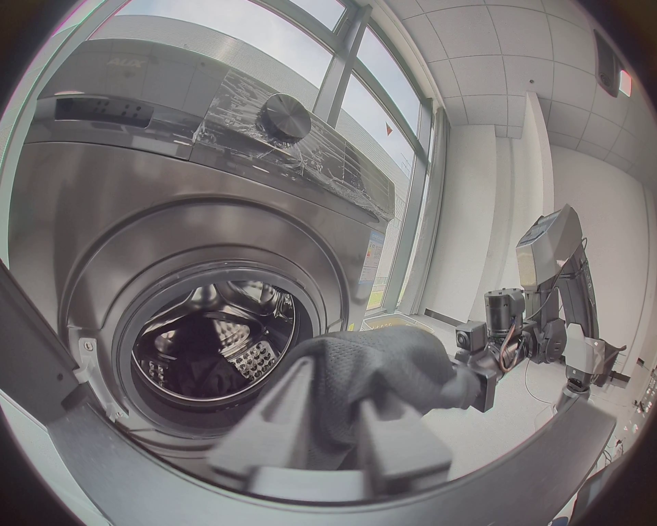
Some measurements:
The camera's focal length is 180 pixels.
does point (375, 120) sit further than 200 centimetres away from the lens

No.

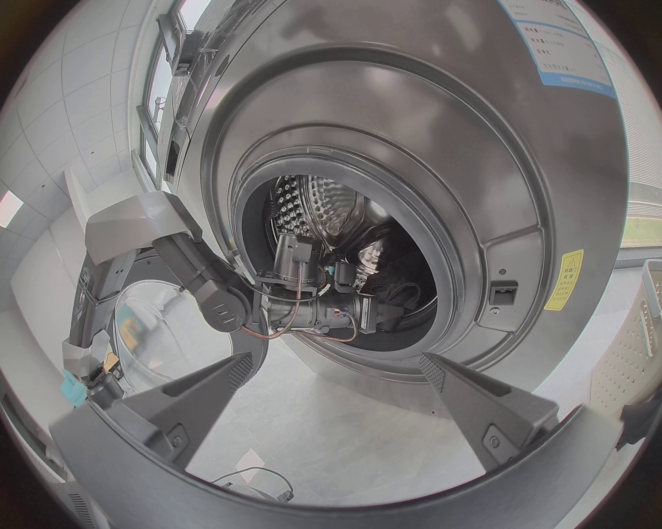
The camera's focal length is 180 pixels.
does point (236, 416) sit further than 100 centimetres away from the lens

No.

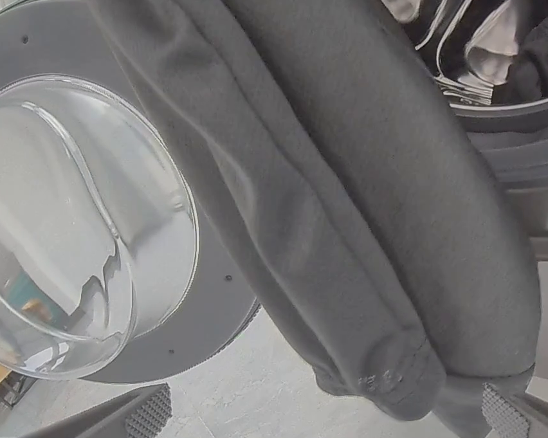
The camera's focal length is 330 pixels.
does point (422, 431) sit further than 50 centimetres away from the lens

No.

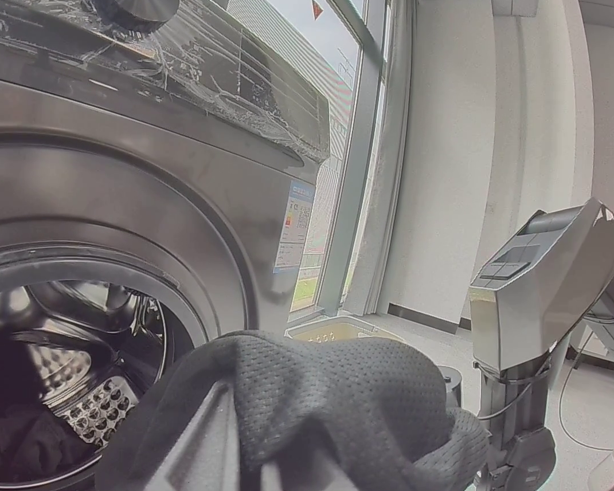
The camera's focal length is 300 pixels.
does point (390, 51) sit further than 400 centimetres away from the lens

No.

